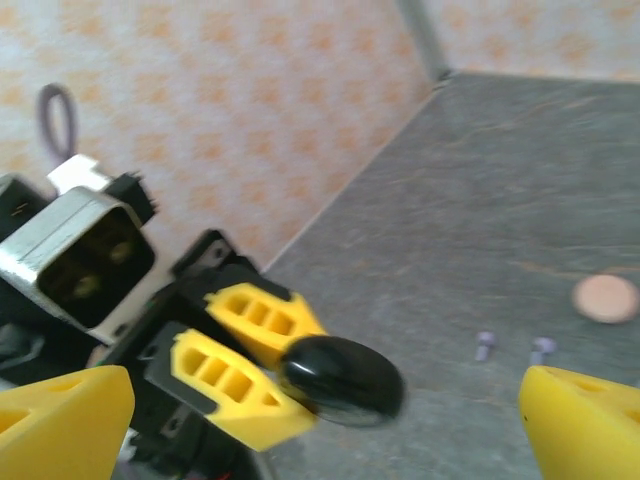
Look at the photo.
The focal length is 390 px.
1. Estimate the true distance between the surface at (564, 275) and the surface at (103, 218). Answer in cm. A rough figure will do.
46 cm
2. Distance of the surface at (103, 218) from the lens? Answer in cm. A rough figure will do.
14 cm
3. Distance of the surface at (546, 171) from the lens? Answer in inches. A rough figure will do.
21 in
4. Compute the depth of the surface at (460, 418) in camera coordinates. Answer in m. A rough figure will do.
0.40 m
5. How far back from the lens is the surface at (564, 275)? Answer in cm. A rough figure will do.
43 cm
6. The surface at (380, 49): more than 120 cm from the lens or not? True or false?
false
